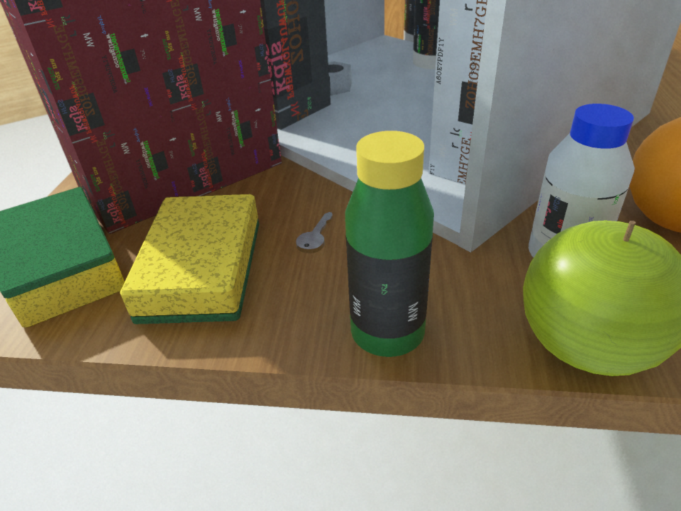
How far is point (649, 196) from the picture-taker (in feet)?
1.123

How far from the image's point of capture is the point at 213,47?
375mm

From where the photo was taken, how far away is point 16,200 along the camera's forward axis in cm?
199.2

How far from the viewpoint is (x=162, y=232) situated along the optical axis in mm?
346

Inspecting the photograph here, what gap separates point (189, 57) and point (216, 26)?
29mm

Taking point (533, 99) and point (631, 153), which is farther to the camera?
point (631, 153)

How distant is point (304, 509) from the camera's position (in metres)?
1.037

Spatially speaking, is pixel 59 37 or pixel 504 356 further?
pixel 59 37

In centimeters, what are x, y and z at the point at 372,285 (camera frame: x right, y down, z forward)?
(1.6, 1.5, 25.9)

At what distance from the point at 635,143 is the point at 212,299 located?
1.276 ft

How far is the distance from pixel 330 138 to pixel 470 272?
199 millimetres

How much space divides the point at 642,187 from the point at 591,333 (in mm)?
159

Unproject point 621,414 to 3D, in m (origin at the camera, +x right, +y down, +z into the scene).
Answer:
(0.144, 0.082, 0.271)

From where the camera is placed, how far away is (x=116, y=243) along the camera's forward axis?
0.384m

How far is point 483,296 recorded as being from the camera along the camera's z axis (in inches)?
12.75

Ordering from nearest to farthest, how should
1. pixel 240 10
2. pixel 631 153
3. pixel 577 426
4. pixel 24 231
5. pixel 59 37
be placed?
pixel 577 426
pixel 59 37
pixel 24 231
pixel 240 10
pixel 631 153

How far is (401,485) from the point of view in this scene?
1.066 meters
